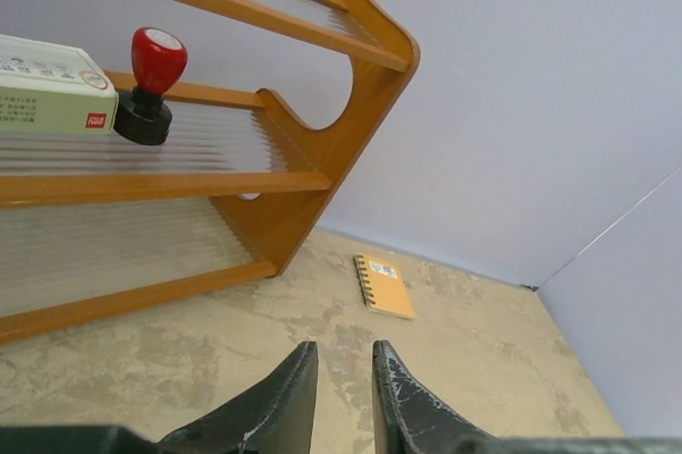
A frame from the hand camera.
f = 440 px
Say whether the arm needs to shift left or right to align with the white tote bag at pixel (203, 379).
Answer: Not found.
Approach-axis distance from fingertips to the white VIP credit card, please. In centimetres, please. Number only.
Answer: Not in this picture.
